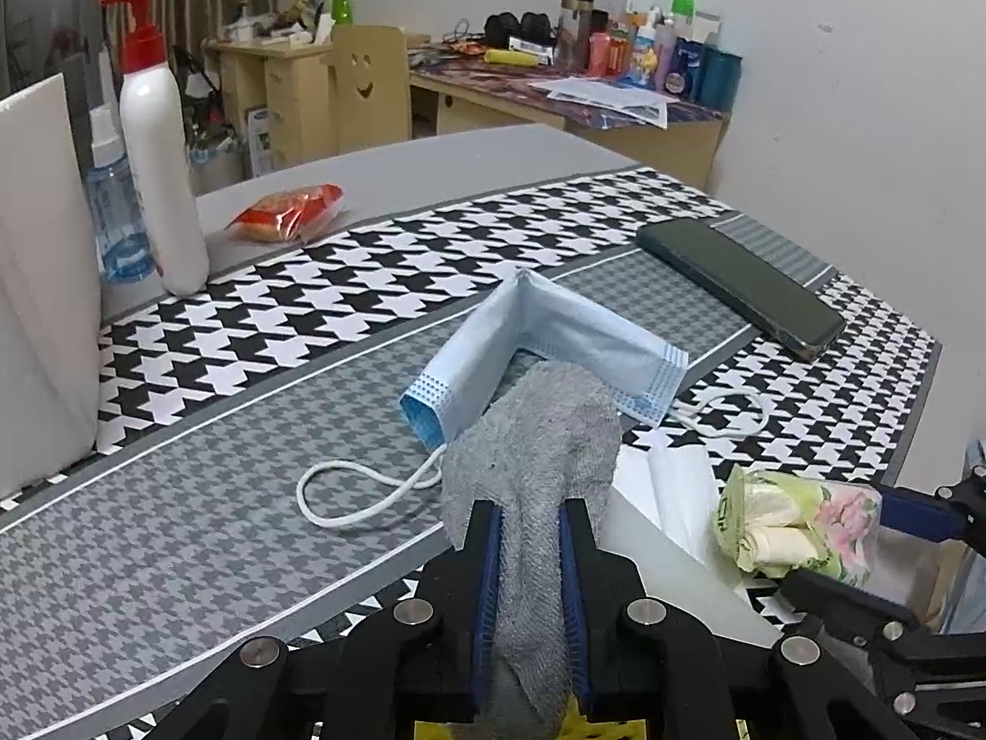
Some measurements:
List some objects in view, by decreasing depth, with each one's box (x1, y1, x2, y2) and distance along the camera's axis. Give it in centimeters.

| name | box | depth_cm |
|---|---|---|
| wooden chair | [330, 25, 411, 153] | 98.3 |
| dark green smartphone | [637, 218, 844, 360] | 31.0 |
| red snack package | [230, 183, 344, 243] | 30.7 |
| blue face mask | [399, 269, 689, 450] | 22.5 |

